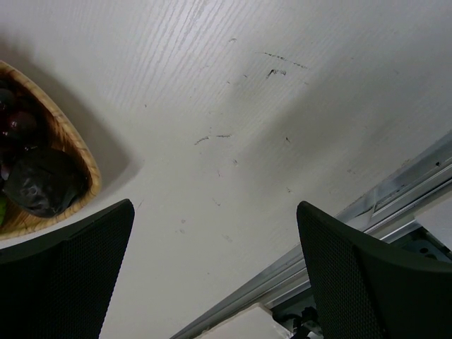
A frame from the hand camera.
Input: Is 9.7 centimetres more than the distance from the fingertips to the bowl at (x=48, y=169)? Reply YES or NO.
Output: NO
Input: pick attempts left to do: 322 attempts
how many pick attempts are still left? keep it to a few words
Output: 322 attempts
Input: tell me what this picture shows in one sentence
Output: a scuffed white surface seen past two black gripper fingers, with part of a wooden bowl of dark fruit at the left and a metal rail at the lower right.
Input: Is the dark fruit at (x=43, y=189) beyond where the jaws end up after a 10 centimetres advance along their pointing direction? Reply YES or NO.
Output: NO
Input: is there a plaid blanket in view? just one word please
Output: no
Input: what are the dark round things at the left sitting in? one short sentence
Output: they're in a wooden bowl.
